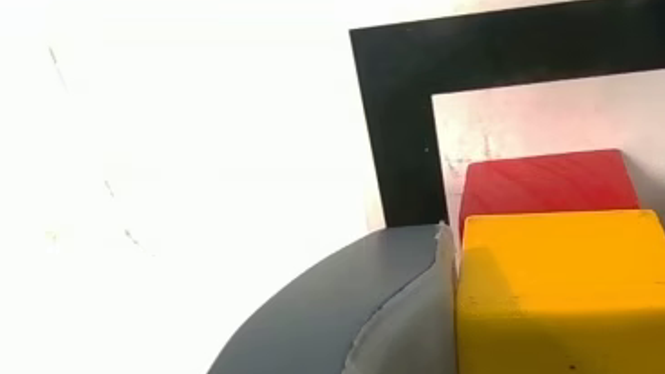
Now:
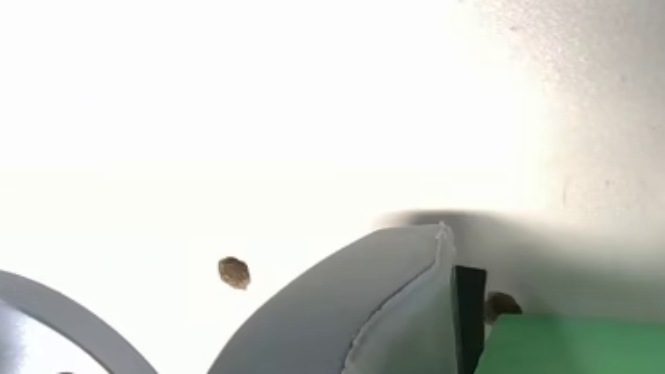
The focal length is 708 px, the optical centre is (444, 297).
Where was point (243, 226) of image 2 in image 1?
out of view
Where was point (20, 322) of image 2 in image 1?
out of view
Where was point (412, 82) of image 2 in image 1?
out of view
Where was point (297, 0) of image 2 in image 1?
out of view
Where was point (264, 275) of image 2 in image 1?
out of view
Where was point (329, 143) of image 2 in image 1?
out of view
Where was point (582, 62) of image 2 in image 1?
out of view
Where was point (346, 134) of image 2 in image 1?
out of view
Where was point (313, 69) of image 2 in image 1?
out of view
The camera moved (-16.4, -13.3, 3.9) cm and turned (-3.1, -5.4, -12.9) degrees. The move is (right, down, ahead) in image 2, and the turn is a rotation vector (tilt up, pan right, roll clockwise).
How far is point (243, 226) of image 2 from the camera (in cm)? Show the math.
Match in image 1: out of view, so can't triangulate
Depth by eye ≈ 15.9 cm
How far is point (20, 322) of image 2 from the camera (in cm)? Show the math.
Match in image 1: out of view, so can't triangulate
Depth by eye ≈ 18.1 cm
